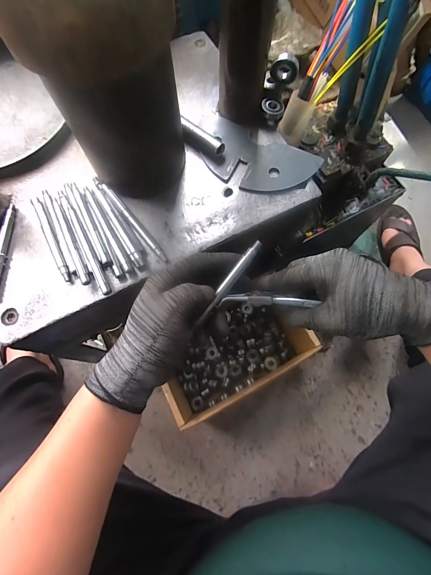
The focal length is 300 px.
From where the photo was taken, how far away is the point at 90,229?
1.287ft

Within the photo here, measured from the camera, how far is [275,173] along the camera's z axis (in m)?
0.429

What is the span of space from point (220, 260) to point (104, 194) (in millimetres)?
204

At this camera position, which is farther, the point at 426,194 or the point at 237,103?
the point at 426,194

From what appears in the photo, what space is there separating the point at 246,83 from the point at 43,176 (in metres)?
0.320

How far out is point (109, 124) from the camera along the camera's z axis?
0.300 metres

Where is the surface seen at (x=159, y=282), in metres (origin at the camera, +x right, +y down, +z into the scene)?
(-0.053, -0.005, 0.288)

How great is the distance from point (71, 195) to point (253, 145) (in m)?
0.269

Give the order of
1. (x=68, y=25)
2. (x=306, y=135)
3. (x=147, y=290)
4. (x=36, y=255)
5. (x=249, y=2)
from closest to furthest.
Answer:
(x=68, y=25) → (x=147, y=290) → (x=249, y=2) → (x=36, y=255) → (x=306, y=135)

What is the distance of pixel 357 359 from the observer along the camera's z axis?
2.633 ft

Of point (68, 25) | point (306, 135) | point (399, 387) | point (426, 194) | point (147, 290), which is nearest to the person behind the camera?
point (68, 25)

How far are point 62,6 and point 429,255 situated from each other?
1.048m

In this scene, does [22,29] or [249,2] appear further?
[249,2]

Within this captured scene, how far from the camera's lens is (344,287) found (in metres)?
0.276

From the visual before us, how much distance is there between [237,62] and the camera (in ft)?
1.239

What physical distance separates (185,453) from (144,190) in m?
0.626

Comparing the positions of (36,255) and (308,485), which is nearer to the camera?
(36,255)

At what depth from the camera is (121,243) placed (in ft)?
1.271

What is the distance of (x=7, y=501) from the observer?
9.78 inches

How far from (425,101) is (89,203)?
46.79 inches

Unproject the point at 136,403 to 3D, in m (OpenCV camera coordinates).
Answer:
(-0.071, 0.104, 0.279)

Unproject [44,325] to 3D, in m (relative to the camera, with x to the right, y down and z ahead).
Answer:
(-0.208, 0.045, 0.372)

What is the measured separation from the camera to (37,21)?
0.647 ft
